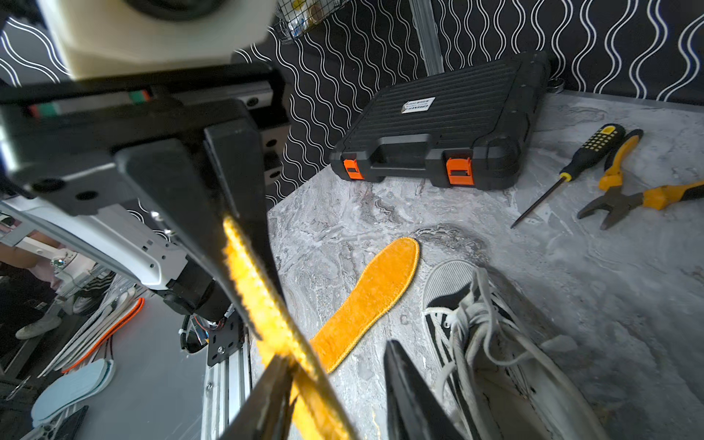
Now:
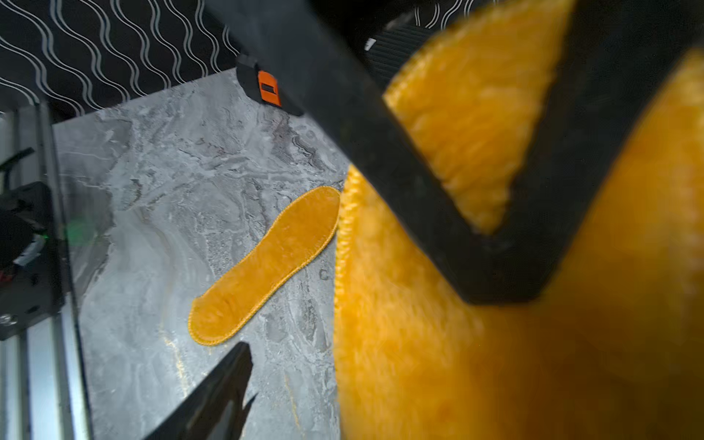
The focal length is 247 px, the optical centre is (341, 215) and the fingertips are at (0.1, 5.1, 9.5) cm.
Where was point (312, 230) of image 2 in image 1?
[391, 279]
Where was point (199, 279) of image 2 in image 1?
[312, 325]
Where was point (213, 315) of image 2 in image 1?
[320, 353]
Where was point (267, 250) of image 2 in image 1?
[356, 299]
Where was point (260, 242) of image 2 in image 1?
[351, 293]
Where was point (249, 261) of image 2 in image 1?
[344, 309]
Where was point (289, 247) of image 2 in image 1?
[372, 295]
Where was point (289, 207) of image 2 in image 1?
[373, 261]
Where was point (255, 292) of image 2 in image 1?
[348, 335]
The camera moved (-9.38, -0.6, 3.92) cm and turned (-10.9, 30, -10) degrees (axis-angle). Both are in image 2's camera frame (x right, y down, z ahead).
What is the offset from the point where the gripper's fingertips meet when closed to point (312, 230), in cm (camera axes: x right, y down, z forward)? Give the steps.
In image 1: (391, 279)
Lens distortion: small
With the camera's turn undone = (391, 279) rotated by (10.9, -30, 10) degrees = (251, 228)
Parallax in x = 251 - 312 = -61 px
Pixels from centre = 251 - 341 = -90 px
Depth = (focal length · move right - pixels from centre · move ahead) / parallax = (247 · (-9.38) - (-90) · 3.92) / (-61) = (-2316.86 - (-352.8)) / (-61) = -1964.06 / (-61) = 32.2 cm
Right of the camera = (x - centre x) · depth / focal length = (312 - 341) · 32.2 / 247 = -3.8 cm
Down from the camera = (y - centre y) · depth / focal length = (230 - 215) · 32.2 / 247 = 2.0 cm
Offset = (right, down, depth) - fingertips = (-3.8, 2.0, 32.2) - (0.1, 5.1, 9.5) = (-3.9, -3.1, 22.7) cm
Between the fingers? no
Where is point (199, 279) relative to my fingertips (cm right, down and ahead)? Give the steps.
In image 1: (312, 325)
Lens distortion: small
With the camera's turn undone = (312, 325) rotated by (10.9, -30, 10) degrees = (145, 271)
Parallax in x = 145 - 199 = -54 px
Pixels from centre = 145 - 341 = -196 px
Depth = (focal length · move right - pixels from centre · move ahead) / parallax = (247 · (-9.38) - (-196) · 3.92) / (-54) = (-2316.86 - (-768.32)) / (-54) = -1548.54 / (-54) = 28.7 cm
Right of the camera ≈ -16.4 cm
Down from the camera ≈ 7.1 cm
Offset = (right, down, depth) - fingertips = (-16.4, 7.1, 28.7) - (0.1, 5.1, 9.5) = (-16.5, 2.0, 19.2) cm
Between the fingers? no
